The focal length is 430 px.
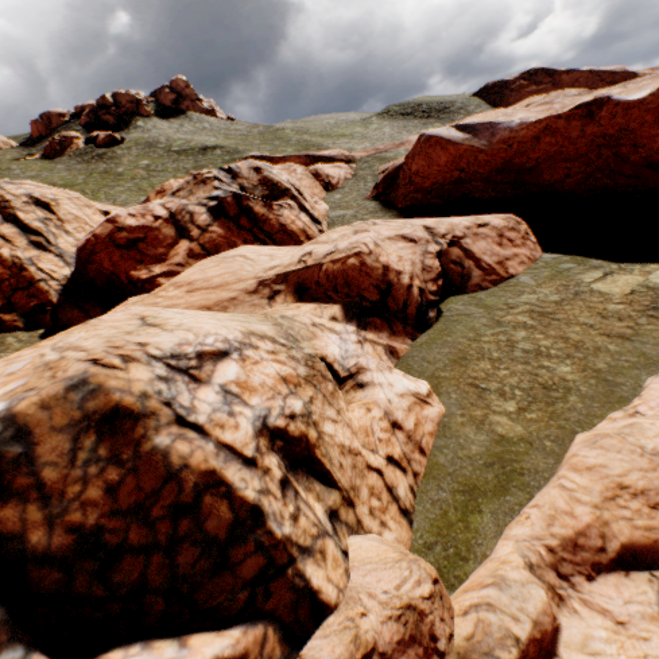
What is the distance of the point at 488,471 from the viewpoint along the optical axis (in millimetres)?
12336

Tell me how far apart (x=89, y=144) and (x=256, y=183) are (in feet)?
159

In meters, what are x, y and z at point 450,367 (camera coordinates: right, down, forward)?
(4.51, 1.33, 16.05)

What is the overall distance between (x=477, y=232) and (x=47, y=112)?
80.0m

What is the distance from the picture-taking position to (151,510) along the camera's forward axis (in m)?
6.86

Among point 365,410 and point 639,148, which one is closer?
point 365,410

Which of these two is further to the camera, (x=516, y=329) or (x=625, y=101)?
(x=625, y=101)

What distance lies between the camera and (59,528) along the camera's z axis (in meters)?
6.52

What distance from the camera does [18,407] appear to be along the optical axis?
22.4 feet

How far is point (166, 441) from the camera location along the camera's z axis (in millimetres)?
7244

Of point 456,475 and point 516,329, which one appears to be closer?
point 456,475

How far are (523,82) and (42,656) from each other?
267 ft

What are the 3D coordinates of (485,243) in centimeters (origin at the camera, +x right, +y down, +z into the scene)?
(838, -468, 2259)

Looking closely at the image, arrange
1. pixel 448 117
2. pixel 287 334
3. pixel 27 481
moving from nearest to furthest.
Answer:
pixel 27 481
pixel 287 334
pixel 448 117

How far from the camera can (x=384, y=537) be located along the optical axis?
998 cm

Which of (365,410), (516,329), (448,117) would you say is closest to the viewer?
(365,410)

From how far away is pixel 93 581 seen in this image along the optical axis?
6513 mm

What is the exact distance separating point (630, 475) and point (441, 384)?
21.7 ft

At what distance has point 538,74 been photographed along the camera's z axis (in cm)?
6367

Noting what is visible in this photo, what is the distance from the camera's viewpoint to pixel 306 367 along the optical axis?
36.3ft

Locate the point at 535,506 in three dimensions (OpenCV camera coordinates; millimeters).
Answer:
(4446, 3750, 9526)

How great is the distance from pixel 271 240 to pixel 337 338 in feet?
43.2

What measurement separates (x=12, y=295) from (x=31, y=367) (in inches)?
726
